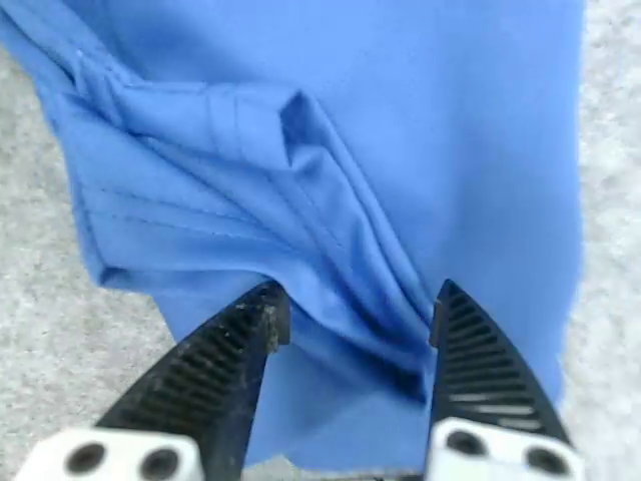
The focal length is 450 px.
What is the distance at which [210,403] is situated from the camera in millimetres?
87

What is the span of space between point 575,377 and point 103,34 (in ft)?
0.660

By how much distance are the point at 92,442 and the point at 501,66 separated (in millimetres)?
122

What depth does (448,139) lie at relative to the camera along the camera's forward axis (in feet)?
0.407

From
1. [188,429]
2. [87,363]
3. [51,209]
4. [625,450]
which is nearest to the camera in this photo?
[188,429]

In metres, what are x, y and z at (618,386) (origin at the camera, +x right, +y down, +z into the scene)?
(0.123, 0.061, 0.185)

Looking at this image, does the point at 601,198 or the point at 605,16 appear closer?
the point at 605,16

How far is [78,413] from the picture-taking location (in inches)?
6.93

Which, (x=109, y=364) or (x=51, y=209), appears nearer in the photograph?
(x=51, y=209)

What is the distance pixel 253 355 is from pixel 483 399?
0.050 m

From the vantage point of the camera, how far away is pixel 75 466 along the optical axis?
0.072 meters

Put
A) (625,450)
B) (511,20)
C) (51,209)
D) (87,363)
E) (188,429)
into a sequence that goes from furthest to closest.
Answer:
(625,450) → (87,363) → (51,209) → (511,20) → (188,429)

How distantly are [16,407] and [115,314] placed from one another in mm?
63

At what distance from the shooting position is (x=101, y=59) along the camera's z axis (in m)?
0.116

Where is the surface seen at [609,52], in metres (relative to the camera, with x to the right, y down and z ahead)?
(0.080, -0.050, 0.124)

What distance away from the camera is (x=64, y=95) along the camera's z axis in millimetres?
116

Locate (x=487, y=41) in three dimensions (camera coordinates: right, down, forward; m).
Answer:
(0.044, -0.049, 0.116)

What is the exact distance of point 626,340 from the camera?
0.570 ft

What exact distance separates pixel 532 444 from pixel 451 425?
0.042ft

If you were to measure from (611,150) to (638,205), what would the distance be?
0.024 meters

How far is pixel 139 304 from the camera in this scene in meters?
0.155

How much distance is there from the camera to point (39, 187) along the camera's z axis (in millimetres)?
135

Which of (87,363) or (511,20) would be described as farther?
(87,363)
